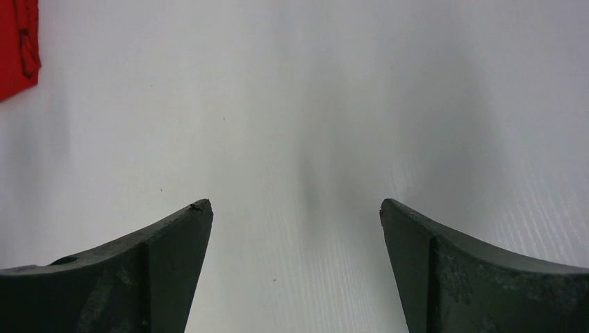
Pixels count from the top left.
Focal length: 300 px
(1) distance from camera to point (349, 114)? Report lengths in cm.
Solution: 27 cm
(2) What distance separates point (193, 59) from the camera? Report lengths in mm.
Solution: 356 mm
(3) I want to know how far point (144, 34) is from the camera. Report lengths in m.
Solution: 0.40 m
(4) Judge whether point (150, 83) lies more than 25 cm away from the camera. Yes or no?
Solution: Yes
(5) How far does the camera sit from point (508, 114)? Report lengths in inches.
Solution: 9 in
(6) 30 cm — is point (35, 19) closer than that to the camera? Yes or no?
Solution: No
